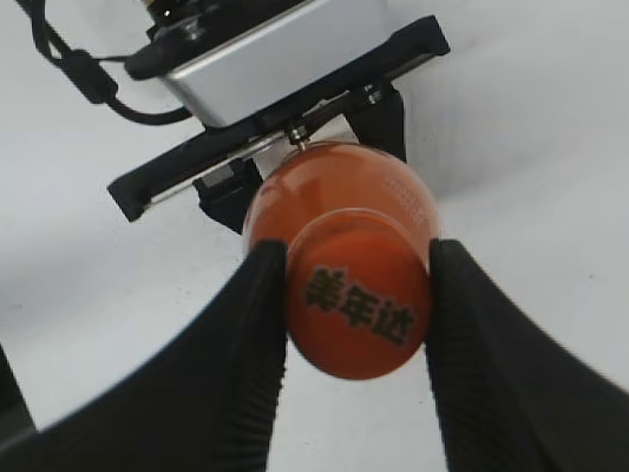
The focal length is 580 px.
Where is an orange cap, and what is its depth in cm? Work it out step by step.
Position in the image: (358, 307)
Edges: (359, 209), (359, 379)
Apparent span = 379 - 209 = 170 px
True span ~ 3.3 cm
Distance from the camera = focal length * true span / apparent span = 580 * 3.3 / 170 = 11.3 cm
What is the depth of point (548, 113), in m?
0.362
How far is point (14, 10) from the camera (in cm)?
33.9
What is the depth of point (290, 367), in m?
0.356
